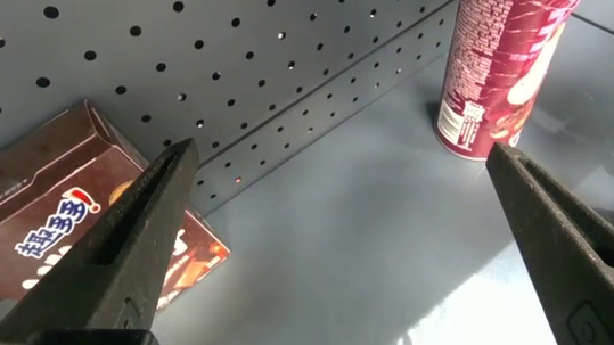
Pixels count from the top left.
Which is nearer in depth, the surface at 201,47 or the surface at 415,268? Reply in plain English.

Between the surface at 415,268 and the surface at 201,47, the nearer to the camera turns out to be the surface at 201,47.

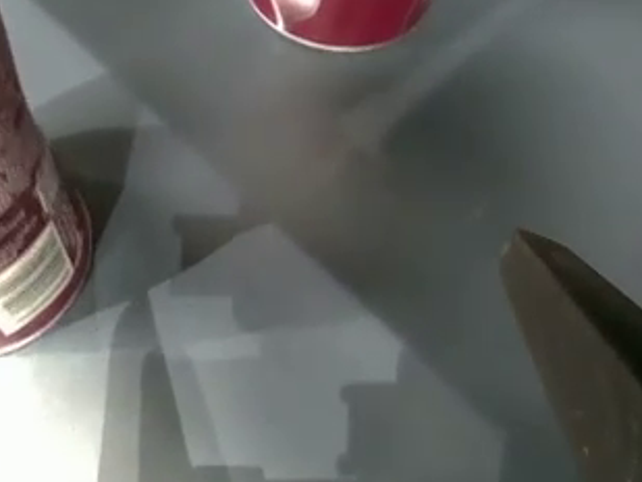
Which is nearer in depth, the surface at 163,48 or the surface at 613,441? Reply in plain English.

Between the surface at 613,441 and the surface at 163,48, the nearer to the camera turns out to be the surface at 613,441.

